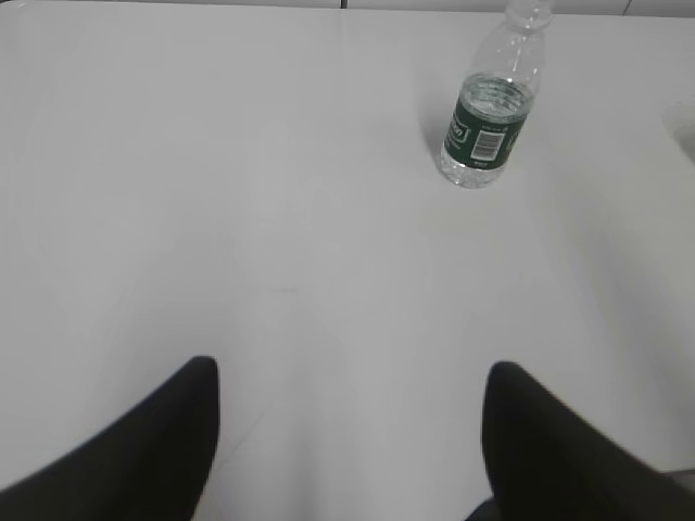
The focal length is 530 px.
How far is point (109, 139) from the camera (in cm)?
48.9
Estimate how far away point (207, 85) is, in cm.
55.5
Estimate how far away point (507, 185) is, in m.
0.50
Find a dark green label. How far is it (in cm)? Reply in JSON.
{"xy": [479, 143], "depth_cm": 44.6}
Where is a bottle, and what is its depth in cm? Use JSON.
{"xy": [503, 80], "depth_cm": 41.7}
